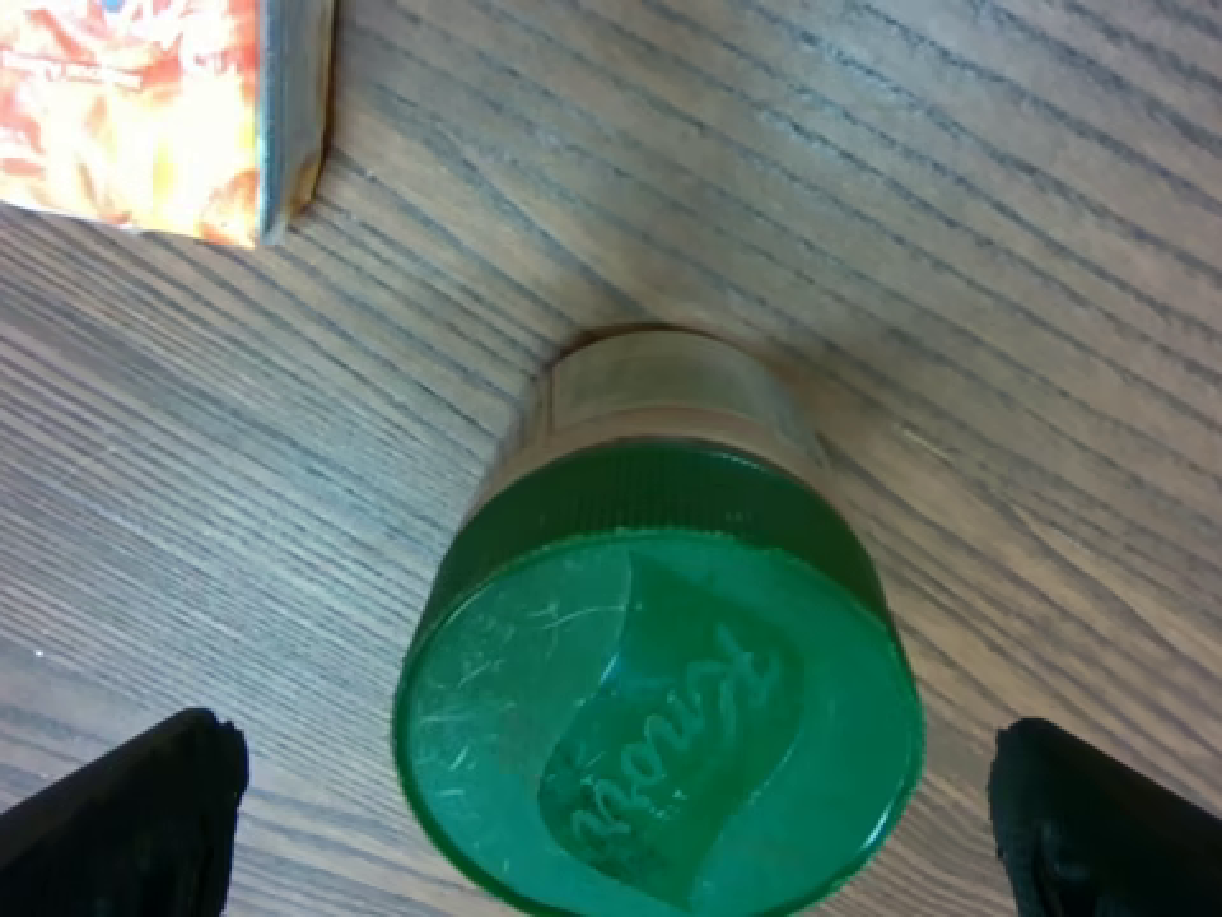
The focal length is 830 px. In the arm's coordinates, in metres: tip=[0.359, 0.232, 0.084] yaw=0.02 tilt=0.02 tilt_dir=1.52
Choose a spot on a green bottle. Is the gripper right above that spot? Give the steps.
Green bottle: pixel (660, 722)
Spot straight below the gripper: (632, 728)
Offset right in the picture ≈ 0.003 m
Offset up in the picture ≈ 0.001 m
Picture right, in the arm's axes = (cos(yaw), sin(yaw)) = (cos(0.02), sin(0.02)) = (1.000, 0.020)
Picture up, in the arm's axes = (-sin(yaw), cos(yaw)) = (-0.020, 1.000)
Move = offset right * picture right + offset up * picture up = 0.003 * (1.000, 0.020) + 0.001 * (-0.020, 1.000) = (0.003, 0.001) m
Goal = tip + move = (0.359, 0.232) + (0.003, 0.001) = (0.362, 0.233) m
Length of the move = sqrt(0.003^2 + 0.001^2) = 0.003 m
Lined up (within 0.02 m)? 0.003 < 0.02, so yes
